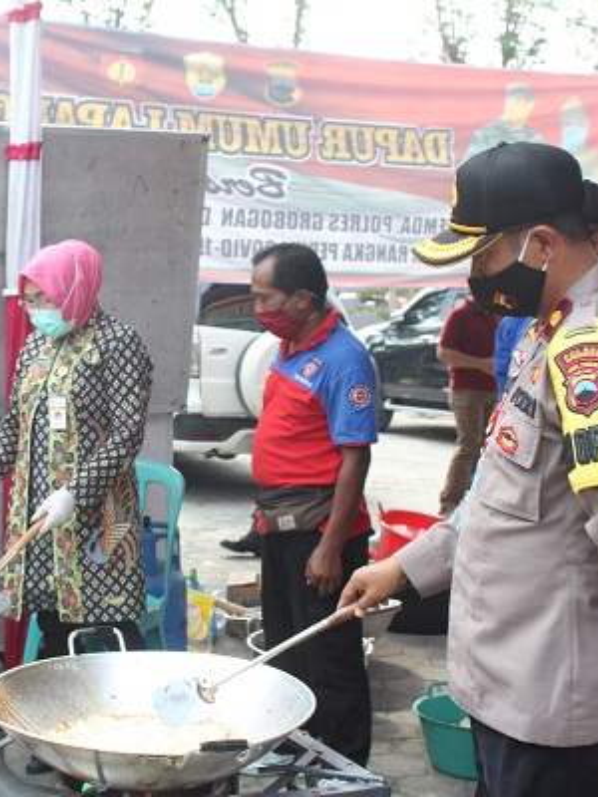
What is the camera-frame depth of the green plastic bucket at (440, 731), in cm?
451.6
